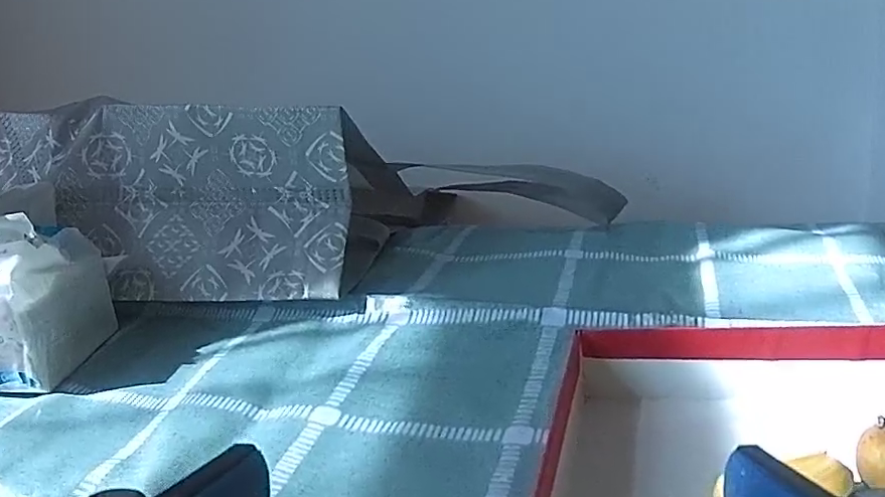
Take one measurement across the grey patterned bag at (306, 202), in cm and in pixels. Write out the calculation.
Physical size ≈ 11.2 cm
Edges: (302, 297), (310, 108)
Size in pixels = √((310 - 302)² + (297 - 108)²) = 189 px
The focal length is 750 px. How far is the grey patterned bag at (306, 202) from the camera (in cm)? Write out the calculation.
Depth = focal length × physical size / size in pixels = 750 × 11.2 / 189 = 44.4 cm
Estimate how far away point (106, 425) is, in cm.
33.7
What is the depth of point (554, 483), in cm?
25.1
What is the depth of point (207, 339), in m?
0.42
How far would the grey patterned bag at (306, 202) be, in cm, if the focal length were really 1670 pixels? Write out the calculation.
Depth = focal length × physical size / size in pixels = 1670 × 11.2 / 189 = 99.0 cm
